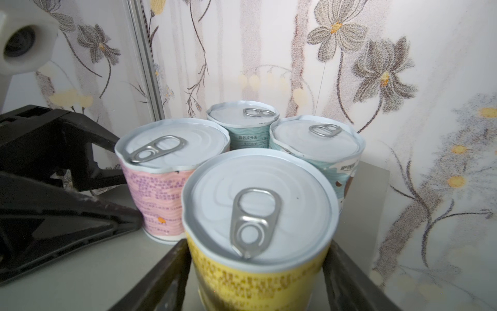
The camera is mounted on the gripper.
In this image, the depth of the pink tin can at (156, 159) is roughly 4.3 inches.
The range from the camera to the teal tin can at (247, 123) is 6.3 inches.
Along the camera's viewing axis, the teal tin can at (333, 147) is 5.2 inches out.
